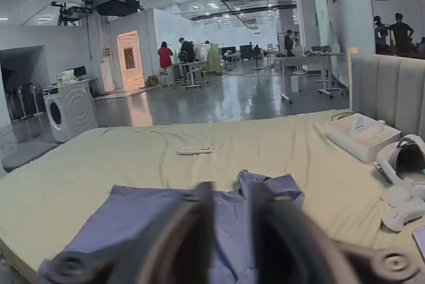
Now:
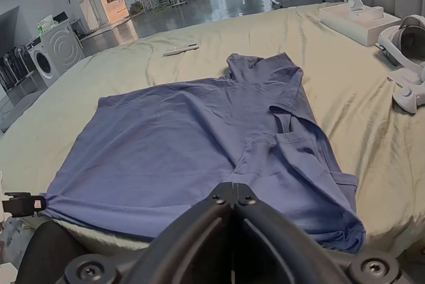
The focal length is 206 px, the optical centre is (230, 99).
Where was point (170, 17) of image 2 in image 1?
[182, 97]
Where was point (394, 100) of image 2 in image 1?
[382, 222]
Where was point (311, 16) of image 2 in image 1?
[318, 128]
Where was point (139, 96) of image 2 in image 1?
[153, 194]
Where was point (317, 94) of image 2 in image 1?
[315, 217]
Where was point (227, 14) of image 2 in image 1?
[238, 104]
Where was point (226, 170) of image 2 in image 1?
[229, 281]
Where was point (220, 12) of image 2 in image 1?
[231, 99]
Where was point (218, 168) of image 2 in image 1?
[222, 278]
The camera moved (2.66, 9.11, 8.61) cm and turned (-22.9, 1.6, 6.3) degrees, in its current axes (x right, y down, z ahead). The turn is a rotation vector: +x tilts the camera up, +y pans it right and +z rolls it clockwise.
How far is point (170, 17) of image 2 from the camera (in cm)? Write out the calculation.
Same point in image 1: (182, 97)
Lens distortion: too large to triangulate
Depth ~ 427.3 cm
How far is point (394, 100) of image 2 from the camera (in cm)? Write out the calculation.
Same point in image 1: (382, 222)
Lens distortion: too large to triangulate
Depth ~ 36.2 cm
